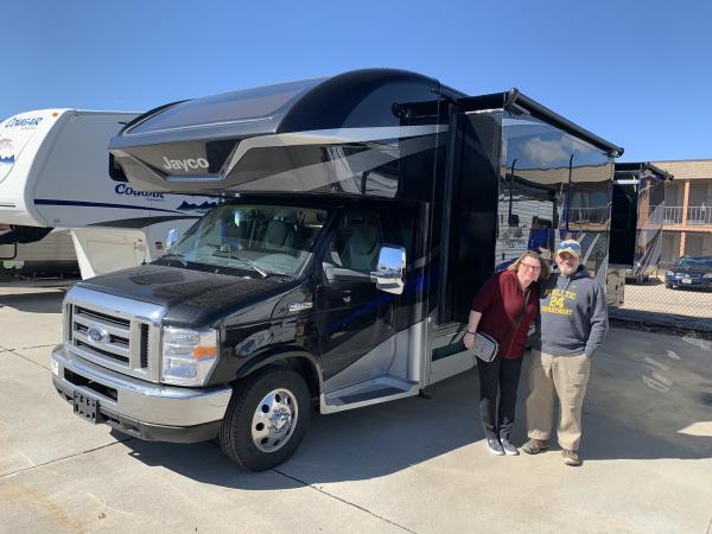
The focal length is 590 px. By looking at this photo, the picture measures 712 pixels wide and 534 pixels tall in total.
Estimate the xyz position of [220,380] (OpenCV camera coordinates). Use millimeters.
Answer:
(-890, 743, 3895)

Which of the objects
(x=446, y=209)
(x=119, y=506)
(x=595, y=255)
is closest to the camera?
(x=119, y=506)

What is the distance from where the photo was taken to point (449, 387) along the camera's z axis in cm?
664

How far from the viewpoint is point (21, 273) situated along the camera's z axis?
1116 cm

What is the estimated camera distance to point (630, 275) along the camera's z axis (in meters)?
12.0

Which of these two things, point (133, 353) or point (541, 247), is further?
point (541, 247)

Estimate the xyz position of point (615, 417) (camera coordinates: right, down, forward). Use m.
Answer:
(2.60, 1.51, 5.96)

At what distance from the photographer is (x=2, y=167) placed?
9.47 metres

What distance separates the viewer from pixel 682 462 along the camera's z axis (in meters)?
4.88

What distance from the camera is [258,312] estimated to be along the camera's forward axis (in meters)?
4.07

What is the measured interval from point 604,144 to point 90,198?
776cm

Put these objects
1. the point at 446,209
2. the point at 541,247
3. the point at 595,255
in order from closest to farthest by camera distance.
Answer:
the point at 446,209
the point at 541,247
the point at 595,255

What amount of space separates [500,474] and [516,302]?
132 centimetres

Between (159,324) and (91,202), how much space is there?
6559 mm

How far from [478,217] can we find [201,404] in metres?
3.03

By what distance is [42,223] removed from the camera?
903cm

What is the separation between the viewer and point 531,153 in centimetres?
588

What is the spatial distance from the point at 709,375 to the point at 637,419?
105 inches

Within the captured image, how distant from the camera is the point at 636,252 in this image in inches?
424

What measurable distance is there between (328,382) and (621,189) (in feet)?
26.4

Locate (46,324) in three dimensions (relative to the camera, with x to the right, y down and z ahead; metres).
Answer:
(-4.72, 0.88, 9.08)

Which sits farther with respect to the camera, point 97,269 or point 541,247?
point 97,269

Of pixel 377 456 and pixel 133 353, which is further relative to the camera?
pixel 377 456
